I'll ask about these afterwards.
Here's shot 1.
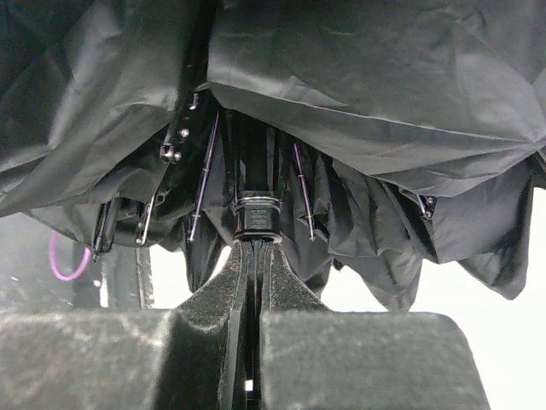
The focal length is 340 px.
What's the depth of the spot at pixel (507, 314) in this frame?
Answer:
545 mm
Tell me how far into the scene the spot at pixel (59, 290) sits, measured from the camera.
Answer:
635 mm
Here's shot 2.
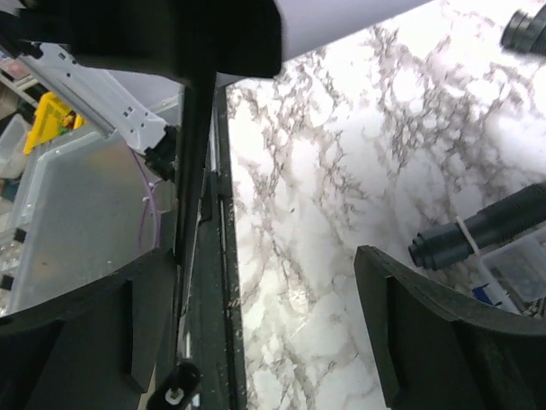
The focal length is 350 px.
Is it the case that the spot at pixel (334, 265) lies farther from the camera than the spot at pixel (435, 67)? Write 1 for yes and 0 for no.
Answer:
0
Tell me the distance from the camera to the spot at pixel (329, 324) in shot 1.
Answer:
33 mm
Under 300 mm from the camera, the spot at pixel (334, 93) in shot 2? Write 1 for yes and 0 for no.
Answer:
0
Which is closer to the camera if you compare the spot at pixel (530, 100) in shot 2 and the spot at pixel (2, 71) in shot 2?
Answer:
the spot at pixel (530, 100) in shot 2
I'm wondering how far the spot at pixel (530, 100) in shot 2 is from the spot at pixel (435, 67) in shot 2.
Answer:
163 mm
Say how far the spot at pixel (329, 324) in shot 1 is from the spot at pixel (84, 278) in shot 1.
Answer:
727 mm
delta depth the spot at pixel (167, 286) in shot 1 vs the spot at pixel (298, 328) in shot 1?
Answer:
591 mm
